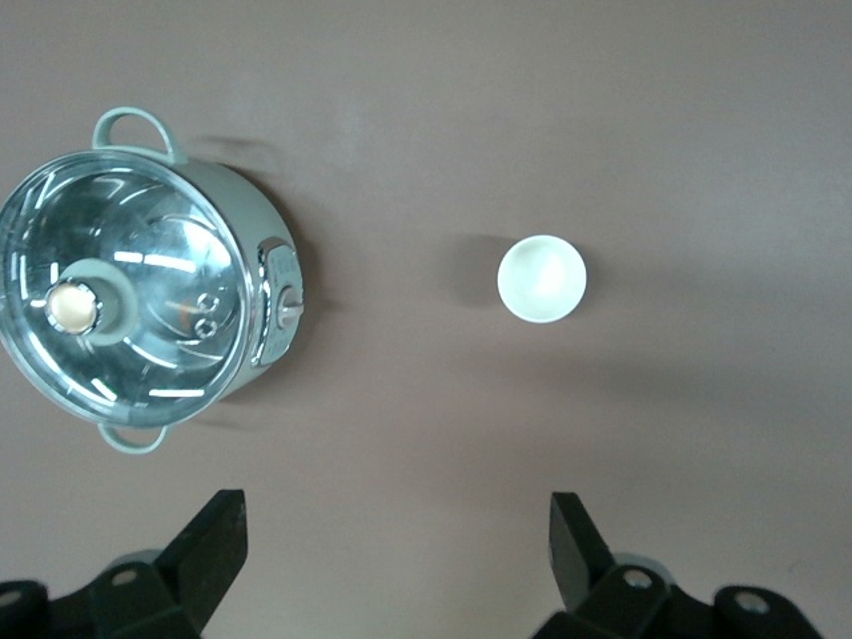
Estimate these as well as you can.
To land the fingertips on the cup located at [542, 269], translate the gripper eleven centimetres right, nine centimetres up and thirty-two centimetres forward.
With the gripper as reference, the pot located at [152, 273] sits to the left.
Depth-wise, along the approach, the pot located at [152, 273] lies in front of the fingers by thirty-four centimetres.
